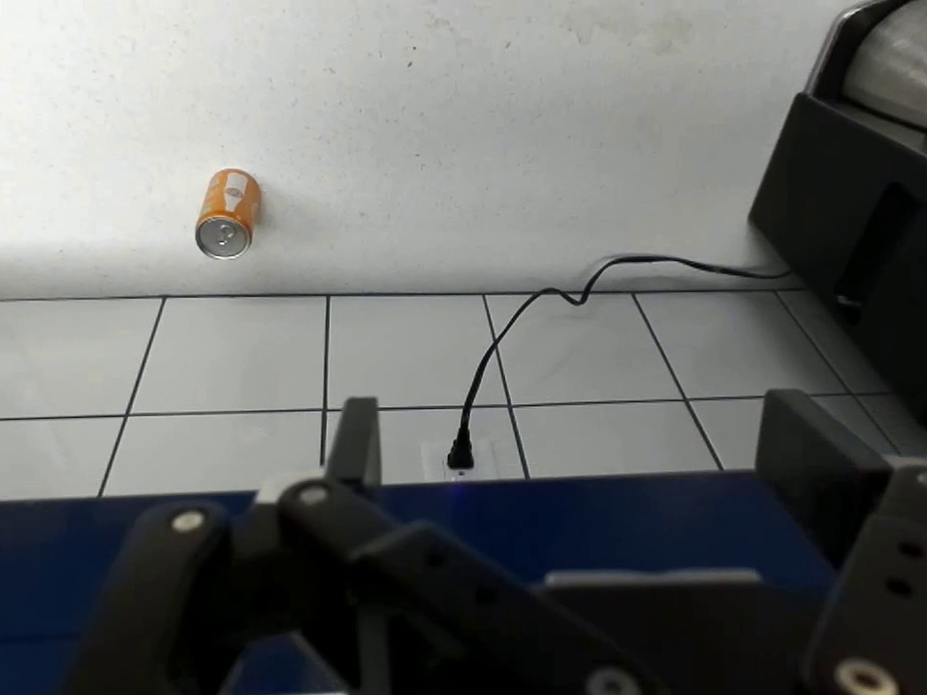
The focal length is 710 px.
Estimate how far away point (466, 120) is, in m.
0.775
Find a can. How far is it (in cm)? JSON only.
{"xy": [233, 195], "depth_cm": 74.5}
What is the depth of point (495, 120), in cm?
77.8
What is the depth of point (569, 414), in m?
0.776
